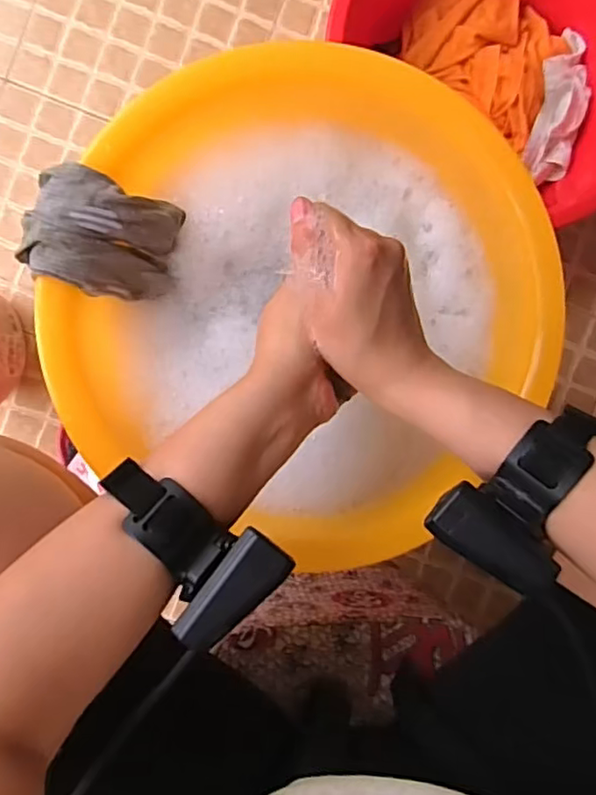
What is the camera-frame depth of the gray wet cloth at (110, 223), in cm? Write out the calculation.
Opposite edges: (22, 219), (170, 274)
Actual size across the line of sight ≈ 12.0 cm
Apparent size = √((170 − 22)² + (274 − 219)²) = 158 px
Focal length ≈ 610 px
Distance from the camera = focal length × actual size / apparent size = 610 × 12.0 / 158 = 46.3 cm
